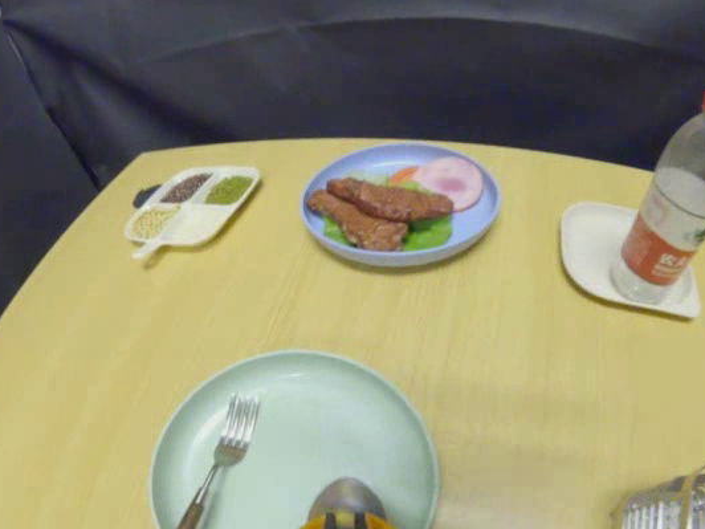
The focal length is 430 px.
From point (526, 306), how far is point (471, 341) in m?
0.06

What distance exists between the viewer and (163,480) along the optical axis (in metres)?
0.25

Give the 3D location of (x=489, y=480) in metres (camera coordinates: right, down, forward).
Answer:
(0.091, 0.158, 0.234)

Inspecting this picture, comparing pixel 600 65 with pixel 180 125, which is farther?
pixel 180 125

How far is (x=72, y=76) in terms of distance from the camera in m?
0.65

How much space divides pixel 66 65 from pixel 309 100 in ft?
1.79

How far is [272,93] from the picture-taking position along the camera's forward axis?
2.121ft

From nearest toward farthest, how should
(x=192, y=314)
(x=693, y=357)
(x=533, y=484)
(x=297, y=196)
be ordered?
(x=533, y=484), (x=693, y=357), (x=192, y=314), (x=297, y=196)

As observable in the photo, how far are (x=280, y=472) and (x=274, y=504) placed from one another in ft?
0.09

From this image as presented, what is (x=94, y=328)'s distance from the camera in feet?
1.30

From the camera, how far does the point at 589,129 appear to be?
533 millimetres

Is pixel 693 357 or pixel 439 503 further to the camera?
pixel 693 357

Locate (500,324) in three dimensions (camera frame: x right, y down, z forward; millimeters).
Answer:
(120, 52, 328)

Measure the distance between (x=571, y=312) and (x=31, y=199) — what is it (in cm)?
100.5

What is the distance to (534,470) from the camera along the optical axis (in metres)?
0.23

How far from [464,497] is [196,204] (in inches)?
18.27

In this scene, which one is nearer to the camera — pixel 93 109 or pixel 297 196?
pixel 297 196

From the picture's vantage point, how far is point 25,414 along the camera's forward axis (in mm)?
321

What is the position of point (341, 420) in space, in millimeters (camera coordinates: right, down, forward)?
(-8, 125, 280)

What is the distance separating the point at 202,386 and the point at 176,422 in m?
0.04

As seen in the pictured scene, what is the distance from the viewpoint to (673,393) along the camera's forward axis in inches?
9.76

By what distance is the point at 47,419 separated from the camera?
31.4cm

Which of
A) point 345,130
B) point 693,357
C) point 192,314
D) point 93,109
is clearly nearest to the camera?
point 693,357
